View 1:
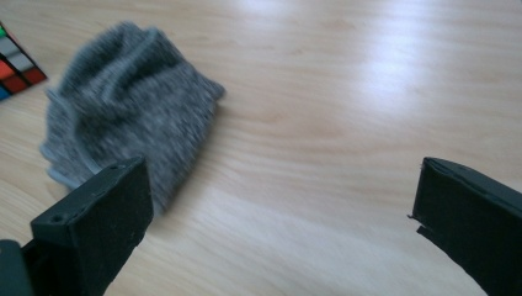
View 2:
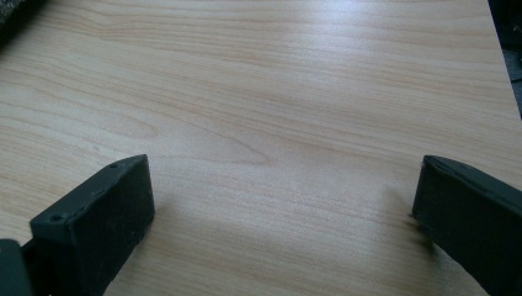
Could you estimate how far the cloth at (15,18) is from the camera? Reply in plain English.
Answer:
Relative to the camera, the cloth at (15,18) sits at a depth of 5.8 inches.
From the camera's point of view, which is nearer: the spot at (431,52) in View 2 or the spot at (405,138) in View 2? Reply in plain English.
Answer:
When the spot at (431,52) in View 2 and the spot at (405,138) in View 2 are compared by distance to the camera, the closer is the spot at (405,138) in View 2.
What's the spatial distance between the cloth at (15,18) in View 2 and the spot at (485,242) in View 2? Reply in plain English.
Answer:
Taking depth into account, the cloth at (15,18) in View 2 and the spot at (485,242) in View 2 are 9.0 inches apart.
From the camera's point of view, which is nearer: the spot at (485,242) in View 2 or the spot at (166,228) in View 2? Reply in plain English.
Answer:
When the spot at (485,242) in View 2 and the spot at (166,228) in View 2 are compared by distance to the camera, the closer is the spot at (485,242) in View 2.
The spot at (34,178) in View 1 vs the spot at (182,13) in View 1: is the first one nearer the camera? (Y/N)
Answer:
Y
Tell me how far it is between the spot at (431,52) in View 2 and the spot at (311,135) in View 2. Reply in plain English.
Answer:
Taking depth into account, the spot at (431,52) in View 2 and the spot at (311,135) in View 2 are 3.3 inches apart.
